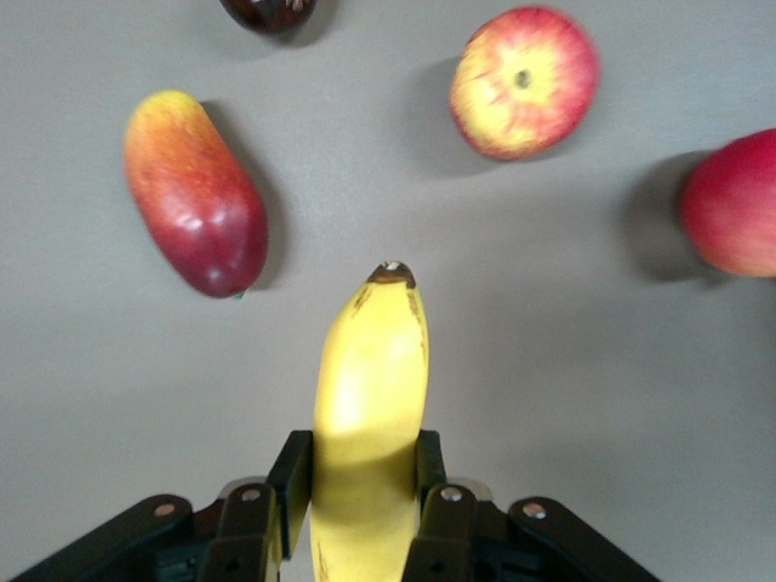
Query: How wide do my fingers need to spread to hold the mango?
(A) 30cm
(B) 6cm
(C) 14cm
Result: (B) 6cm
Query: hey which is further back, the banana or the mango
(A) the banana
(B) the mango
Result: (B) the mango
